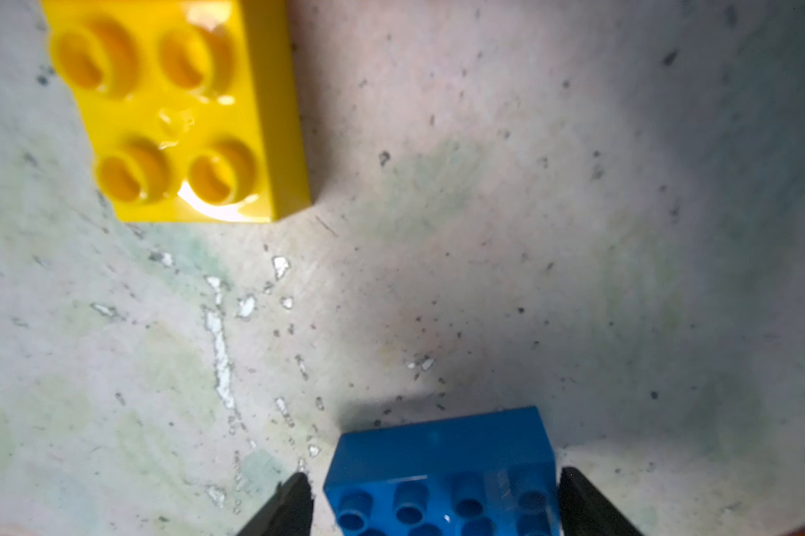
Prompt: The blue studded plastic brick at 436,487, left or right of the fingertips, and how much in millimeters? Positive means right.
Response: +2

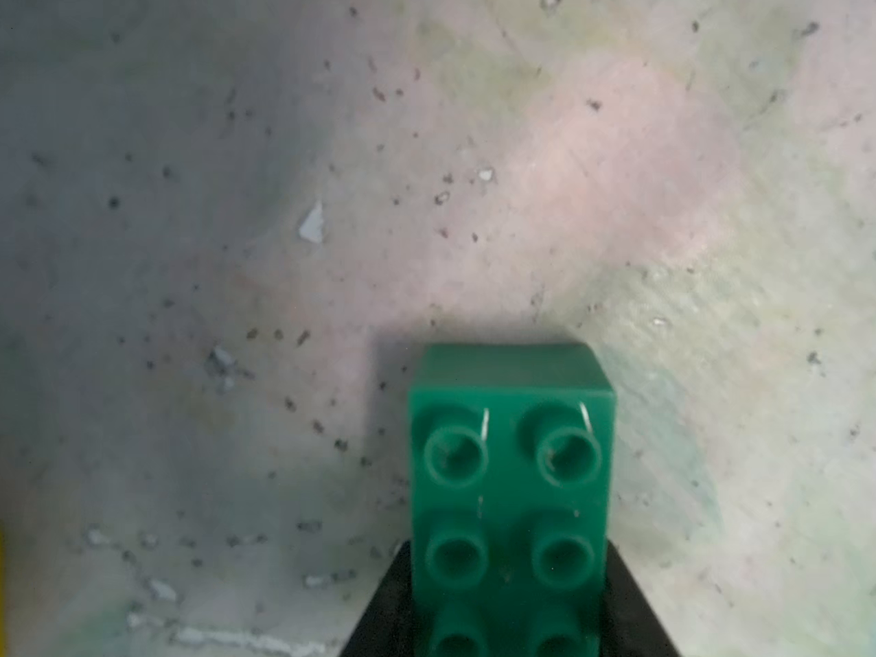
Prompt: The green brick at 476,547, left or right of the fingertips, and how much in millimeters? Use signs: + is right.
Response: -5

